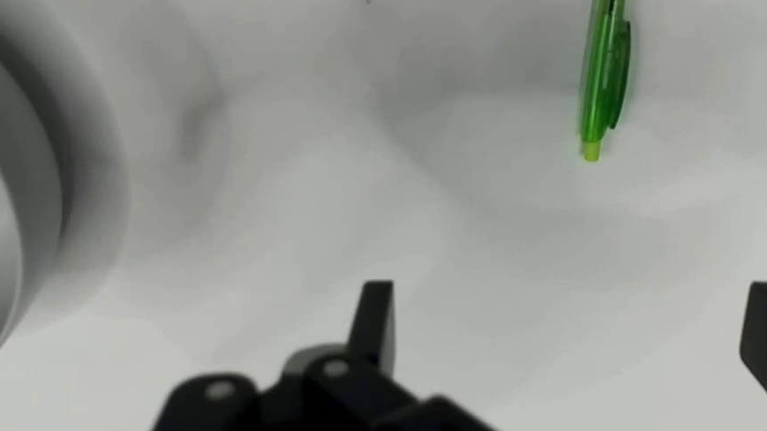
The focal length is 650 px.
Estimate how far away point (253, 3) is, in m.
0.24
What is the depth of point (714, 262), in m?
0.28
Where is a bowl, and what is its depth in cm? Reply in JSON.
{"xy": [39, 177], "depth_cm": 23.4}
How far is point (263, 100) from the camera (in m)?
0.26
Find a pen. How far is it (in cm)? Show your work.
Pixel: (608, 44)
Opposite edges: (588, 34), (631, 38)
Apparent size = √((631 − 588)² + (38 − 34)²) = 43 px
True size ≈ 1.6 cm
Depth = focal length × true size ÷ apparent size = 650 × 1.6 ÷ 43 = 24.2 cm
